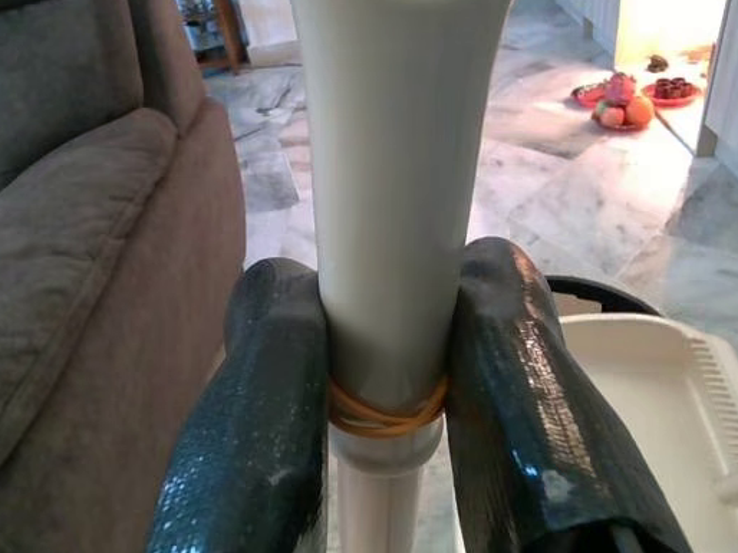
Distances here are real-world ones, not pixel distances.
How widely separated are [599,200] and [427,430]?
4.715 feet

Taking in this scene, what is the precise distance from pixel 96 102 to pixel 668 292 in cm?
105.7

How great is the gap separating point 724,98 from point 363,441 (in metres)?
1.553

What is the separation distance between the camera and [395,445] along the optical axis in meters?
0.096

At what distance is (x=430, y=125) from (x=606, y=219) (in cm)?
139.6

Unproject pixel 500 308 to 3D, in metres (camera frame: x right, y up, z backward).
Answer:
(0.016, -0.004, -0.073)

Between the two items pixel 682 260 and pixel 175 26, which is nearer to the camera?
pixel 175 26

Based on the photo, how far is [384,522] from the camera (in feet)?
0.396

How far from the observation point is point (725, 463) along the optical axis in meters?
0.455

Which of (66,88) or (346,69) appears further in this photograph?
(66,88)

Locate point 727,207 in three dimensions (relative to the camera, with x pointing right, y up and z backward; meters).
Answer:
(0.785, 0.152, -1.314)

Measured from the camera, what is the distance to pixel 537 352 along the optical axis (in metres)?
0.067

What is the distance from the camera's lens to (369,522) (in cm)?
11.9

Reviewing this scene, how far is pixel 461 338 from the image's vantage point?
0.247 ft

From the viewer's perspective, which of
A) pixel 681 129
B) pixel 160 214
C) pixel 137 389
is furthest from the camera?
pixel 681 129

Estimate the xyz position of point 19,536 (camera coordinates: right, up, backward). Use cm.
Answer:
(-28.7, -21.4, -47.4)

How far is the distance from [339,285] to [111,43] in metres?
0.920

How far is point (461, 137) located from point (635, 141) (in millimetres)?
1721

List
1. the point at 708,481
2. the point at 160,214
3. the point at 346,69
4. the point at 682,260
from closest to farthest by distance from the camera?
the point at 346,69
the point at 708,481
the point at 160,214
the point at 682,260

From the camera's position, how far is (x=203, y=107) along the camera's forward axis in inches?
41.53

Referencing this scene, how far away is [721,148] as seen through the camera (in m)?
1.415

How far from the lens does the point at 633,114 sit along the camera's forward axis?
162.6cm

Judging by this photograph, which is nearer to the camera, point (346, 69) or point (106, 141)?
point (346, 69)
